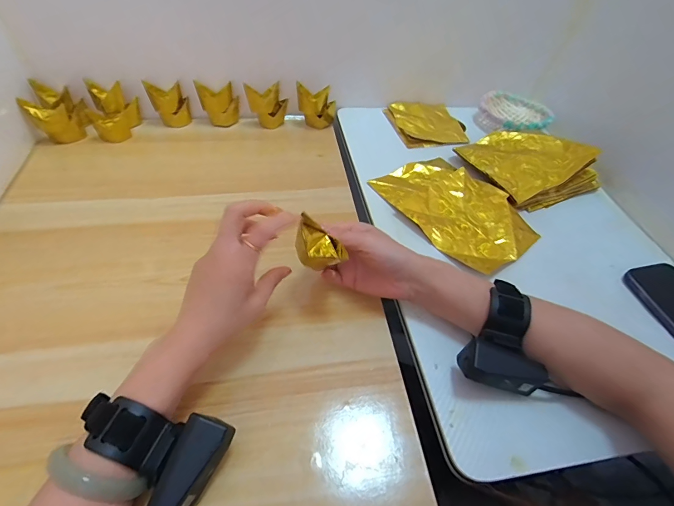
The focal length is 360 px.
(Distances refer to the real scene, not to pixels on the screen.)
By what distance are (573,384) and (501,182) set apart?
29.2 cm

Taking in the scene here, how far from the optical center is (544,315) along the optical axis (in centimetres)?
32.3

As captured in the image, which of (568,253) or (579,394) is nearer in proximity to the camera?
(579,394)

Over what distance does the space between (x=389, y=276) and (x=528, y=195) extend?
0.27 m

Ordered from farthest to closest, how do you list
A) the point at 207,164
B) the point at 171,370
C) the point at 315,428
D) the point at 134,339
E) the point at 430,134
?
the point at 430,134 > the point at 207,164 > the point at 134,339 > the point at 315,428 > the point at 171,370

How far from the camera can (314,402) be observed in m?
0.32

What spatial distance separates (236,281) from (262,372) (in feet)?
0.36

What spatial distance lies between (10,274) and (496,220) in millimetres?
581

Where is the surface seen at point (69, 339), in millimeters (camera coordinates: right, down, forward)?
(-260, 84, 349)

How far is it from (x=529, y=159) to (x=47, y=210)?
67.3 centimetres

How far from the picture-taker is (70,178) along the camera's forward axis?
1.678 ft

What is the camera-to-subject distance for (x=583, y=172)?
540mm

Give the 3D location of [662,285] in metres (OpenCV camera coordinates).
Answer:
(0.396, 0.040, 0.436)

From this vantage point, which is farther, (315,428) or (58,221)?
(58,221)

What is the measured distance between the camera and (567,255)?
46.6cm

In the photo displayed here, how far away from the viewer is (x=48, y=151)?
544mm

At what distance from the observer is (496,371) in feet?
1.00

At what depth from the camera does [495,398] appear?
1.099ft

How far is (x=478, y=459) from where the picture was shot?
0.967 feet

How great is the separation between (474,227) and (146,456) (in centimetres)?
42.6

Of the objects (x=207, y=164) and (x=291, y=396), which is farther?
(x=207, y=164)

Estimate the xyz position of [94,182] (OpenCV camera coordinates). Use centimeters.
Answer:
(-34.5, -10.0, 51.0)

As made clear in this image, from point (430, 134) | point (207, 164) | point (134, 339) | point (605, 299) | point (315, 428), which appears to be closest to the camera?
point (315, 428)
